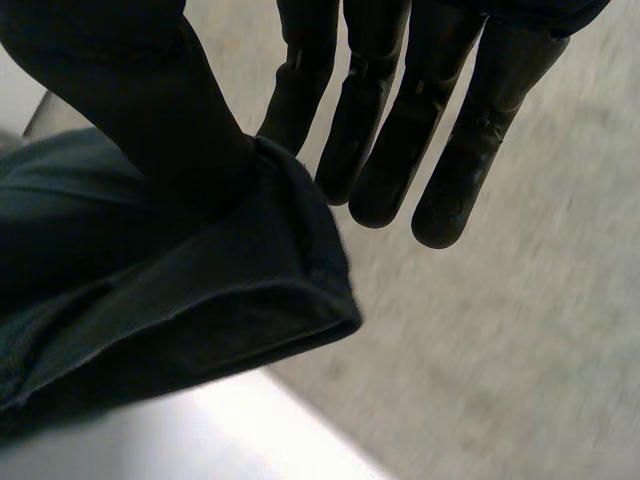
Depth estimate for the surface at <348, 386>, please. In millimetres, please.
about 583 mm
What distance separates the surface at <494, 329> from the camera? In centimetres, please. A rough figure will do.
about 53 cm
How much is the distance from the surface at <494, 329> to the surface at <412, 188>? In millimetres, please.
about 225 mm
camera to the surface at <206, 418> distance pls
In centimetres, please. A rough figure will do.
about 41 cm
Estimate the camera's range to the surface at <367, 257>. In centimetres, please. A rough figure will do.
about 59 cm
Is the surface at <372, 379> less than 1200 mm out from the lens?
yes
